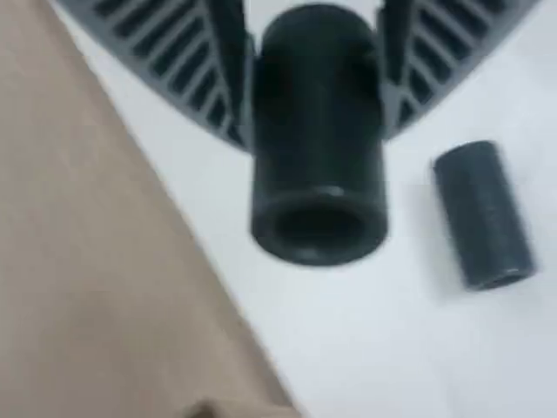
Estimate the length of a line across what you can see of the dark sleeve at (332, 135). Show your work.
Physical size ≈ 3.8 cm
Opposite edges: (254, 135), (382, 135)
Size in pixels = 382 − 254 = 128 px
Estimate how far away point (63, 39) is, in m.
0.203
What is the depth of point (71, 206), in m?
0.212
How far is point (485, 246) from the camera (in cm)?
22.1
